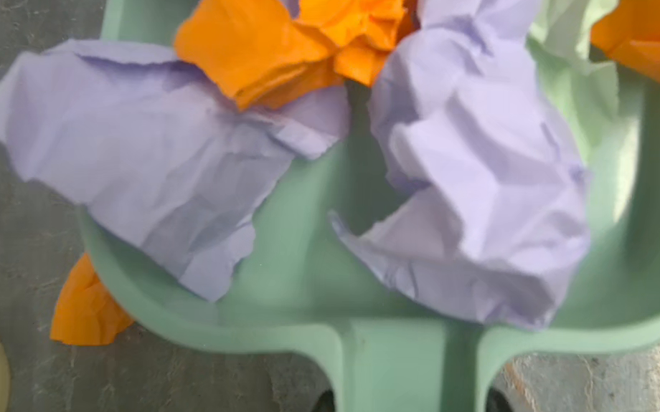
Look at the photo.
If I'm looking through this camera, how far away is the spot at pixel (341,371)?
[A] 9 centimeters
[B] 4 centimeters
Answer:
A
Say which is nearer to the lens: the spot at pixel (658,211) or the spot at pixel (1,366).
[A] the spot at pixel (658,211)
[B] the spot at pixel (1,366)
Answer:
A
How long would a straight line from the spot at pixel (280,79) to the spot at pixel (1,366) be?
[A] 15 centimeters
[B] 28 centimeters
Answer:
B
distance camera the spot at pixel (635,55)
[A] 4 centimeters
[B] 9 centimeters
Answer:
B
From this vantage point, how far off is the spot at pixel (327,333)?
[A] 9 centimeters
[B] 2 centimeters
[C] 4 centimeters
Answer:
A
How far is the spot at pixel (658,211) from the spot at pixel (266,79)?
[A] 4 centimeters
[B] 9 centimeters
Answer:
B
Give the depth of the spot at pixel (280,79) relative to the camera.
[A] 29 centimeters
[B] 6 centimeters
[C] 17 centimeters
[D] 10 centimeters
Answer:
D
